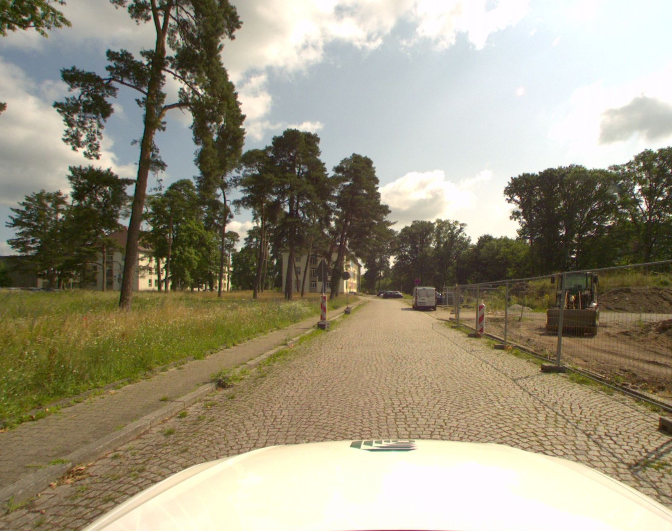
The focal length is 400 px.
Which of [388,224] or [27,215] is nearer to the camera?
[388,224]

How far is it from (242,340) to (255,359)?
3.08 m

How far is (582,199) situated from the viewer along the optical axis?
71.9 meters

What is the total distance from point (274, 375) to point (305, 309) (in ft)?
48.8

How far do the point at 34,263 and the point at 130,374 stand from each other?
9183 cm

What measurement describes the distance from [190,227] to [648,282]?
67462 millimetres

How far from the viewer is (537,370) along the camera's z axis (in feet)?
24.0

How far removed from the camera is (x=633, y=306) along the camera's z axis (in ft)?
89.5

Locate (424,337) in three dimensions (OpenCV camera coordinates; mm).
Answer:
(2942, 2363, 12679)

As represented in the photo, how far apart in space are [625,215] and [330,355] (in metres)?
77.1

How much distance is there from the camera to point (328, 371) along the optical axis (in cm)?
750

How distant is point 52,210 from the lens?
85201 millimetres

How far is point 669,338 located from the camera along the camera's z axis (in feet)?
40.8

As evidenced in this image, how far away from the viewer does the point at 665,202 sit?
59571mm

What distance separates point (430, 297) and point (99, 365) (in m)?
28.6

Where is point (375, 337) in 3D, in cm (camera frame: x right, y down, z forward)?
(139, 238, 1310)

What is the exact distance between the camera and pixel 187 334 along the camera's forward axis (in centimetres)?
994

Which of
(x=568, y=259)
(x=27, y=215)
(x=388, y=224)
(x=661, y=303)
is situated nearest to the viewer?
(x=661, y=303)

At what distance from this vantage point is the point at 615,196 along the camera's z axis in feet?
213

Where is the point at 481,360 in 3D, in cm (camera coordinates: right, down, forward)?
(323, 207, 836)

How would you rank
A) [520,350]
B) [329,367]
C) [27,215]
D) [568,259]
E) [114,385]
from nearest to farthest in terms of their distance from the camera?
1. [114,385]
2. [329,367]
3. [520,350]
4. [568,259]
5. [27,215]

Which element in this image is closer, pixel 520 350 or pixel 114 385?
pixel 114 385

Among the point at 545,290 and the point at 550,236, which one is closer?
the point at 545,290
